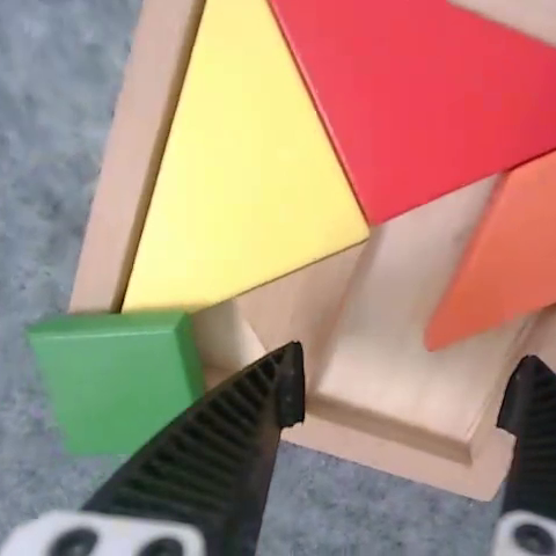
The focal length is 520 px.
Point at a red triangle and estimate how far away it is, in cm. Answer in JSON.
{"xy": [451, 94], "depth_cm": 11.2}
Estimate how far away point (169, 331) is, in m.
0.116
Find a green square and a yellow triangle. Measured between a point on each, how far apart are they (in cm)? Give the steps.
Green square: at (116, 375), depth ≈ 12.0 cm
Yellow triangle: at (243, 174), depth ≈ 11.7 cm
Offset across the image ≈ 5.5 cm
Depth offset = 12.0 − 11.7 = 0.3 cm
Straight-line distance = √(offset across the image² + depth offset²) = √(5.5² + 0.3²) = 5.5 cm
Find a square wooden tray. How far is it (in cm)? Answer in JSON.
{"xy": [112, 221], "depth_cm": 12.0}
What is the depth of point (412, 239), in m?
0.127
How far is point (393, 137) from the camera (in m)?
0.115
